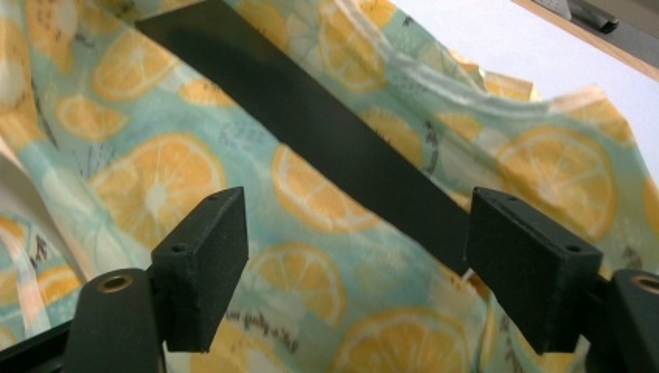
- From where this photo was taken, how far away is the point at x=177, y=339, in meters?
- Approximately 0.067m.
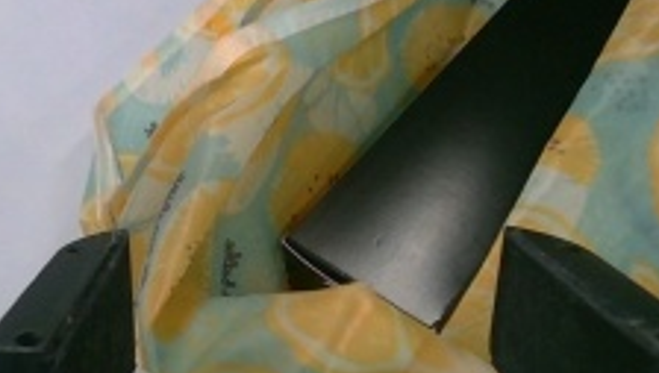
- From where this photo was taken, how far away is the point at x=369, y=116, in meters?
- Approximately 0.227m.
